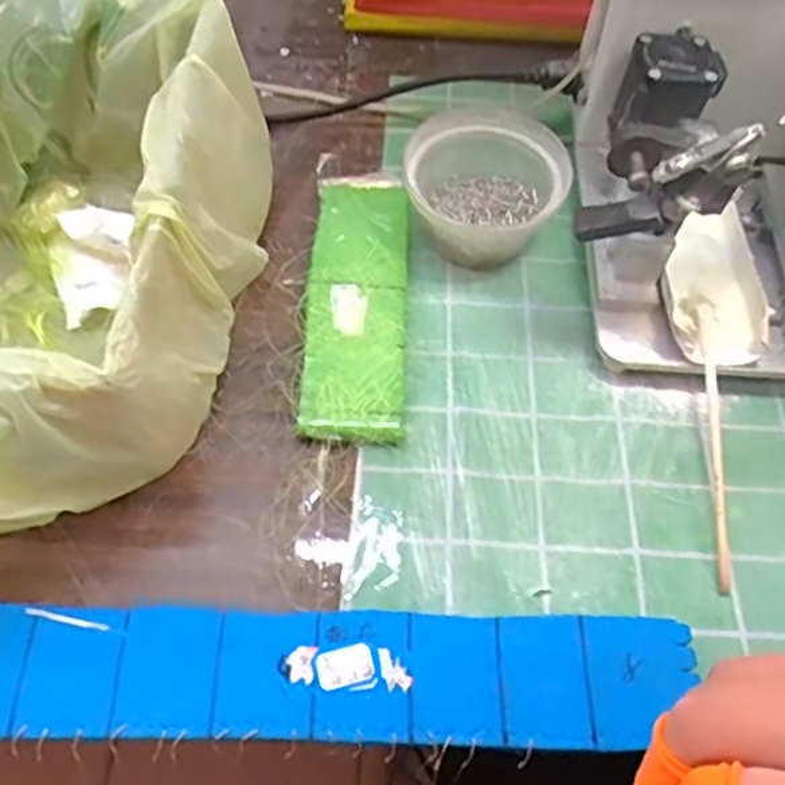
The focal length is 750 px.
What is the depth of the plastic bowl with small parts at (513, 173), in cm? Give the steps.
Edge pixels: (404, 182), (572, 182)
Actual size ≈ 10.4 cm
Size in the image = 572 - 404 = 168 px
Distance = focal length * actual size / size in the image = 750 * 10.4 / 168 = 46.4 cm
